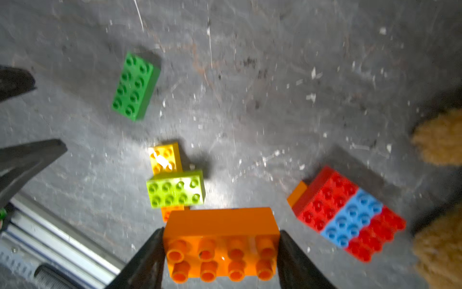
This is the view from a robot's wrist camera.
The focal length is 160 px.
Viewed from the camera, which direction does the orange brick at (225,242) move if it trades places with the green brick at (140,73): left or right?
Left.
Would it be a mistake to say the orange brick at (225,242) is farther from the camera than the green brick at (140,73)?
Yes.
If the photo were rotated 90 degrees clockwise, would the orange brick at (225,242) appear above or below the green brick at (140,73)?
Below.
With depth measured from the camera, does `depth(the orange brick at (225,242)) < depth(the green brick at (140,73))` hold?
Yes.
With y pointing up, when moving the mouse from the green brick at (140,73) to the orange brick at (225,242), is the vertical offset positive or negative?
Negative.
